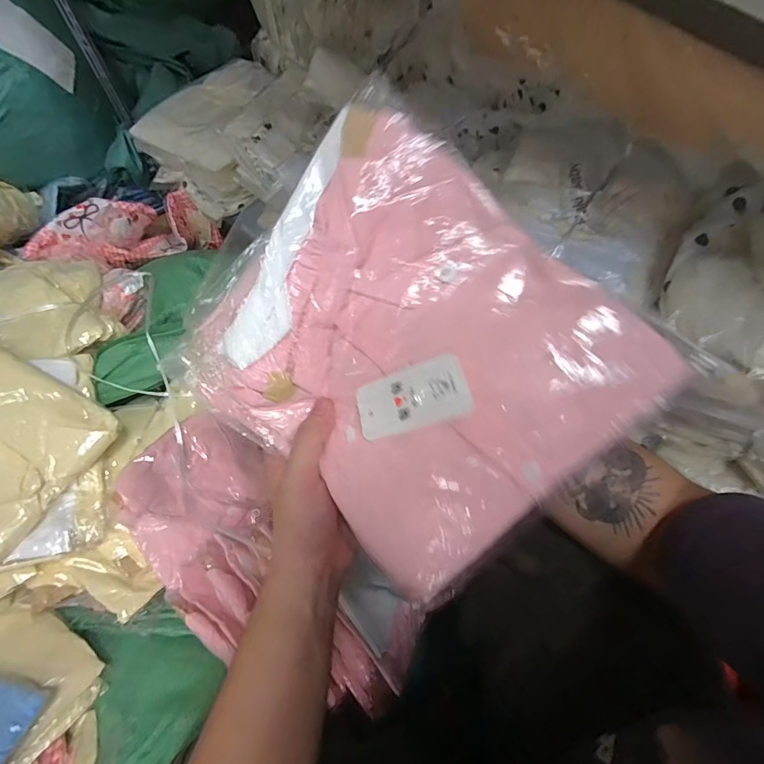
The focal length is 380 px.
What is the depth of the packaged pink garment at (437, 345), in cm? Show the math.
Opposite edges: (342, 108), (654, 413)
Actual size ~ 28.3 cm
Size in the image = sqrt((654 - 342)**2 + (413 - 108)**2) = 436 px
Depth = focal length * actual size / size in the image = 380 * 28.3 / 436 = 24.7 cm
